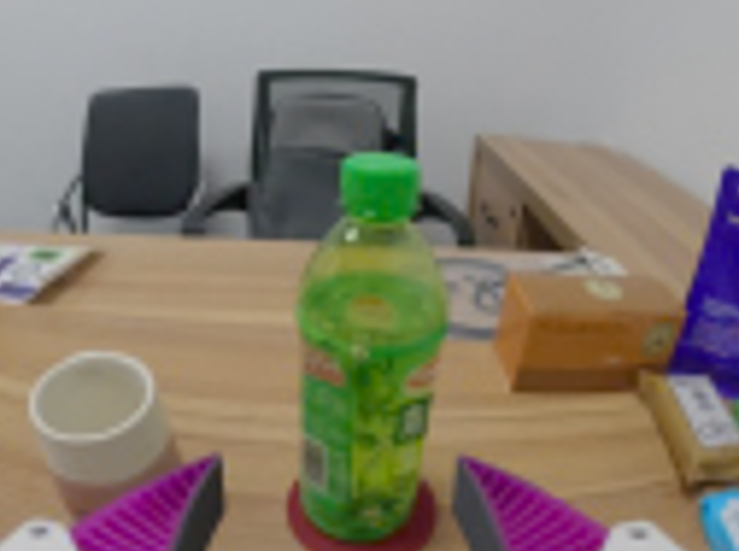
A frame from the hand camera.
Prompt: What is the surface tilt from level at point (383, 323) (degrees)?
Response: 68

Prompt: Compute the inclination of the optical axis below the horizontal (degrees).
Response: 27

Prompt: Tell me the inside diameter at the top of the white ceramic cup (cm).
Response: 6.8

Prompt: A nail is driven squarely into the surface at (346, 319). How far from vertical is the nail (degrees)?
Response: 69

